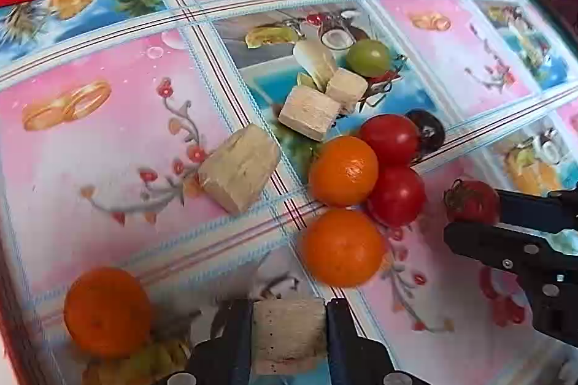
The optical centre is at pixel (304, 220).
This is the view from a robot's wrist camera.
Query: Compute the position of the beige chunk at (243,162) relative to the camera in inches. Axis convention: x forward, y left, z up.
Result: [6.4, 0.7, 0.8]
